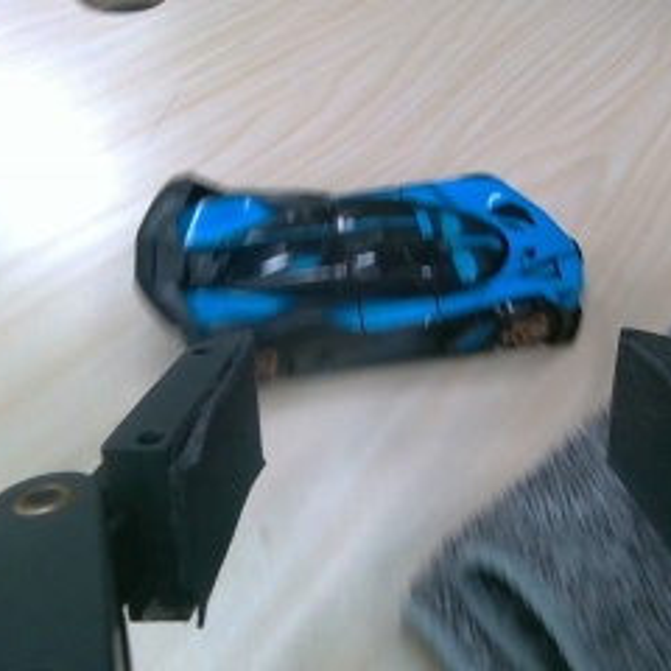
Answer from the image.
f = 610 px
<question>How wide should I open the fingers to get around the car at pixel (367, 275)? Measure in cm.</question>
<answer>About 6.0 centimeters across.</answer>
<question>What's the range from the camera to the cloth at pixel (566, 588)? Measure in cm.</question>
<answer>Approximately 15.9 centimeters.</answer>
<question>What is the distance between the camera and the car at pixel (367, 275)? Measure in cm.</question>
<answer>19.2 centimeters, roughly.</answer>
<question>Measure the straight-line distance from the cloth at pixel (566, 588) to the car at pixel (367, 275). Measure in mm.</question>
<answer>106 millimeters or so.</answer>
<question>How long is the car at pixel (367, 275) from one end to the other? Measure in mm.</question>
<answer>Roughly 146 millimeters.</answer>
